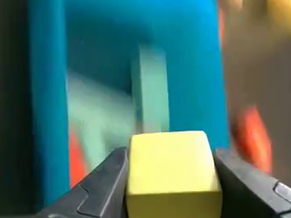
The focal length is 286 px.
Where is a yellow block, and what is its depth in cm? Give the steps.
Location: (172, 188)
Endpoints: (127, 191), (221, 191)
Span in the image = 221 - 127 = 94 px
Actual span ≈ 2.7 cm
Depth = focal length × actual span / span in the image = 286 × 2.7 / 94 = 8.2 cm
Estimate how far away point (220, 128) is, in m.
0.203
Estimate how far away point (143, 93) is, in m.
0.225
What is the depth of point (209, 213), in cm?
8.7
